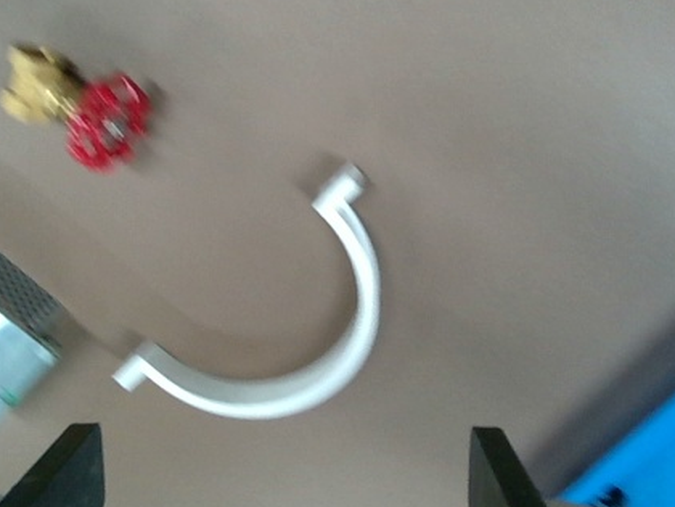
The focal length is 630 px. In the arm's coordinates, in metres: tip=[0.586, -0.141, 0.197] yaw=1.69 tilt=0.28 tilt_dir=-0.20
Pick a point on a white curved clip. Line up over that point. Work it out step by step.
White curved clip: at (285, 395)
Spot straight below the gripper: (333, 227)
Offset right in the picture ≈ -0.033 m
Offset up in the picture ≈ -0.115 m
Picture right, in the arm's axes = (cos(yaw), sin(yaw)) = (cos(1.69), sin(1.69)) = (-0.119, 0.993)
Picture up, in the arm's axes = (-sin(yaw), cos(yaw)) = (-0.993, -0.119)
Move = offset right × picture right + offset up × picture up = -0.033 × (-0.119, 0.993) + (-0.115) × (-0.993, -0.119) = (0.118, -0.019) m
New position = tip + move = (0.586, -0.141) + (0.118, -0.019) = (0.704, -0.160) m
Distance to move = √(0.118² + (-0.019)²) = 0.120 m
Lined up before moving (within 0.02 m)? 0.120 ≥ 0.02, so no
